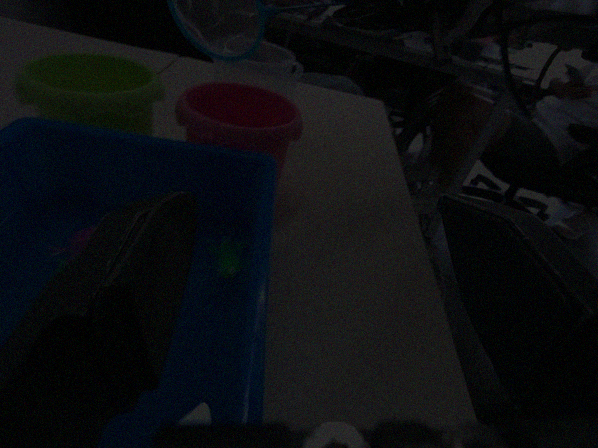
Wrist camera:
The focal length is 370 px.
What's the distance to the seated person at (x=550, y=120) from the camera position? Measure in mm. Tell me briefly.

Somewhere near 1254 mm.

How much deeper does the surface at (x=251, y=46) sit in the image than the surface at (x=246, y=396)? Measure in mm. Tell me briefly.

Something like 153 mm.

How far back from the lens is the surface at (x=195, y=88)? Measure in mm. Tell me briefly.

Somewhere near 336 mm.

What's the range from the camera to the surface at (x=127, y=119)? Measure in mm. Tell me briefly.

The camera is 319 mm from the surface at (x=127, y=119).

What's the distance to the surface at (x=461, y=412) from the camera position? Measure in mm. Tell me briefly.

About 243 mm.

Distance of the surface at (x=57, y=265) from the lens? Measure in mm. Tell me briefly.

Close to 251 mm.

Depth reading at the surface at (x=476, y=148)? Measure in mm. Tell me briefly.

Depth: 1268 mm.

